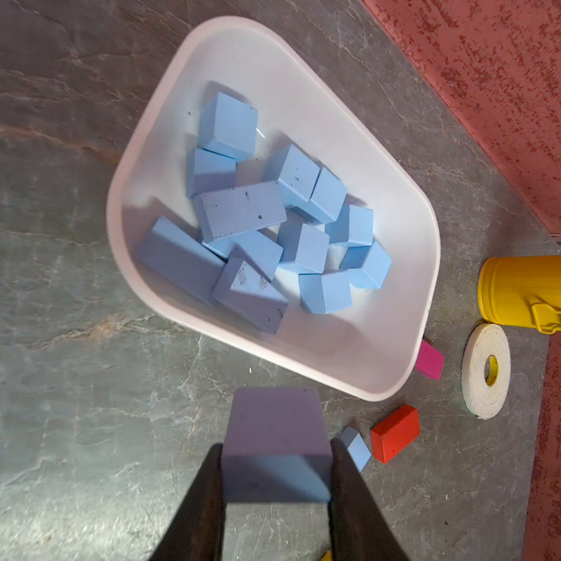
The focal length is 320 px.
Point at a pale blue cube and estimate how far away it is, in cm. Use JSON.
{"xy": [368, 262], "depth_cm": 27.5}
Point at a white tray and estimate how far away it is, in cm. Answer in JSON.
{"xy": [352, 349], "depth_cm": 28.9}
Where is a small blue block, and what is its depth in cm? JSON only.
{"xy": [227, 131], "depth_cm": 20.4}
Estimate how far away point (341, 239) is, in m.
0.269
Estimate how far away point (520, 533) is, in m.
0.521
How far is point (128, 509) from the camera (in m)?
0.200
